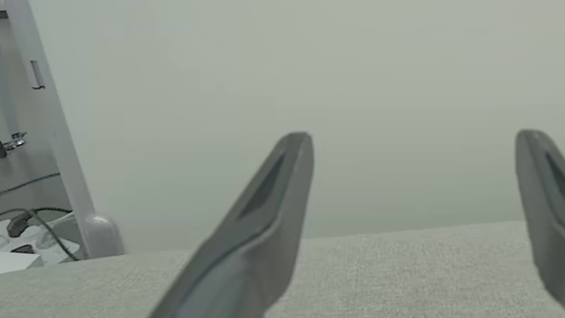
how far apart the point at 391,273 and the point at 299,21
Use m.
0.301
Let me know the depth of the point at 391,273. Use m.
0.379
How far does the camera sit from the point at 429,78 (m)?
0.565
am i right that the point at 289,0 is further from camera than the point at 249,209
Yes
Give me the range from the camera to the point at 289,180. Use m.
0.092
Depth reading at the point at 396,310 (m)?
0.343
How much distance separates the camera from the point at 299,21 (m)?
0.557
